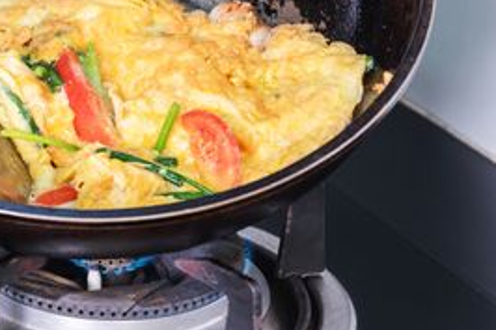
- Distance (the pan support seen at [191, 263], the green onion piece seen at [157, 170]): 5.2 cm.
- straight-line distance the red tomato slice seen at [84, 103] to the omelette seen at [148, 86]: 3.2 cm.
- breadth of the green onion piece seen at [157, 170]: 0.5 cm.
